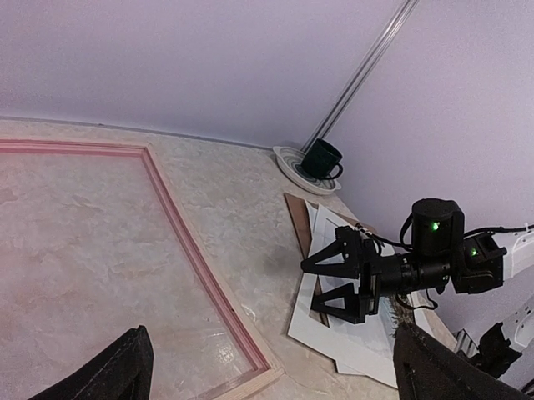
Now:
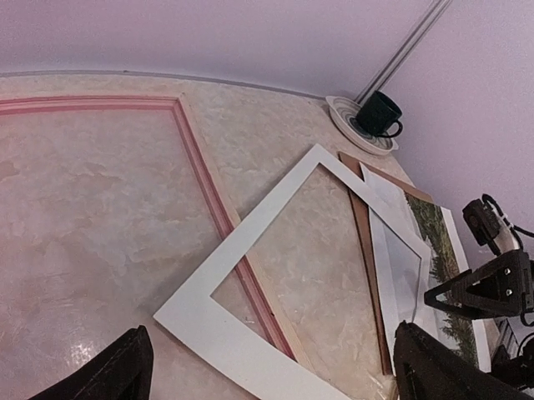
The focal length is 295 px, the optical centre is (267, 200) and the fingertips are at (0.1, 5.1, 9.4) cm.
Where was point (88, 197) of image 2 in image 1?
[76, 222]
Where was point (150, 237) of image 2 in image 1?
[127, 254]
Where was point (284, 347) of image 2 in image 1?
[249, 343]
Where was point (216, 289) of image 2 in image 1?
[185, 296]
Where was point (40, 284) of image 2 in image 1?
[37, 285]
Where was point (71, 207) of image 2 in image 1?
[62, 229]
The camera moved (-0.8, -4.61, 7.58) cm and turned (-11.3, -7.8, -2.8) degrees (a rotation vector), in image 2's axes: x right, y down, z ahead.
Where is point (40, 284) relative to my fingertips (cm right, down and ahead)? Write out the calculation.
Same point in image 1: (37, 285)
Lens distortion: large, but it mostly cancels out here
Without the rotation = (37, 285) rotated by (11.3, 7.8, 2.8) degrees = (99, 211)
Shift in y = 211 - 284 = -73 px
Pixels from centre = 211 - 200 = 11 px
Depth = (focal length * move down - pixels from centre * move ahead) / shift = (295 * (-4.61) - 11 * 7.58) / (-73) = (-1359.95 - 83.38) / (-73) = -1443.33 / (-73) = 19.8 cm
Right of the camera ~ -20.0 cm
Down from the camera ~ 7.4 cm
From the fingertips = (right, down, depth) - fingertips = (-20.0, 7.4, 19.8) - (0.1, 5.1, 9.4) = (-20.1, 2.3, 10.4) cm
Is that point where the fingertips would close? no
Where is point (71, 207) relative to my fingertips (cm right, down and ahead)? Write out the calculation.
Same point in image 1: (62, 229)
Lens distortion: too large to triangulate
Estimated depth ~ 25.2 cm
Right of the camera ~ -19.8 cm
Down from the camera ~ 0.7 cm
From the fingertips = (right, down, depth) - fingertips = (-19.8, 0.7, 25.2) - (0.1, 5.1, 9.4) = (-19.9, -4.4, 15.8) cm
Is that point where the fingertips would close? no
